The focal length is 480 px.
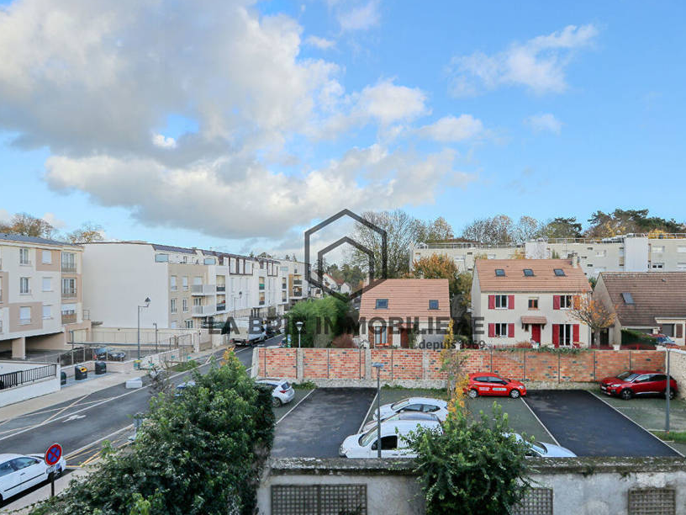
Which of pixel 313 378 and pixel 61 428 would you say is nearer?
pixel 61 428

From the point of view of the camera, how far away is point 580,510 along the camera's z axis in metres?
8.29

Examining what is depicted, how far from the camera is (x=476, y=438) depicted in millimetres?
7657

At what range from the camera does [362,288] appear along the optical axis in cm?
4705

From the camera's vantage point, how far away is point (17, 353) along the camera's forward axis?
38.8 meters

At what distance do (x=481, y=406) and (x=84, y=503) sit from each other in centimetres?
2194

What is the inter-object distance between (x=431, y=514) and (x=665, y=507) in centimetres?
452

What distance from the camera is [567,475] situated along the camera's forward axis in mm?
8308

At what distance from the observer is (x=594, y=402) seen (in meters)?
23.7

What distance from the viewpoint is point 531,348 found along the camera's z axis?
27871 millimetres

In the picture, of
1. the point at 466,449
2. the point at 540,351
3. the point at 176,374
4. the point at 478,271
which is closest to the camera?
the point at 466,449

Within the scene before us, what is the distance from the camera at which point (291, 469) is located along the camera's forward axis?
852cm

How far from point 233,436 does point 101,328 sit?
4784cm

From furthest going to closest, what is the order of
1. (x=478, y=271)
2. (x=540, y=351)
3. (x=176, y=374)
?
(x=478, y=271) > (x=176, y=374) > (x=540, y=351)

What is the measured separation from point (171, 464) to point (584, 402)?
23794 mm

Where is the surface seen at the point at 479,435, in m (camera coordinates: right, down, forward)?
(2.22, 2.90, 7.68)

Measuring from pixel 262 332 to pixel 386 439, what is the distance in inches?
1554

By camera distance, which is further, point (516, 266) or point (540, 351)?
point (516, 266)

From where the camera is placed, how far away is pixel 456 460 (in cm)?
717

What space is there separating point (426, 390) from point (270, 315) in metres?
52.1

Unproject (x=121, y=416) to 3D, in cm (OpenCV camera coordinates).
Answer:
(-1053, 758, 2262)

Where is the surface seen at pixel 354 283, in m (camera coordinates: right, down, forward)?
(1.37, 3.19, 57.50)
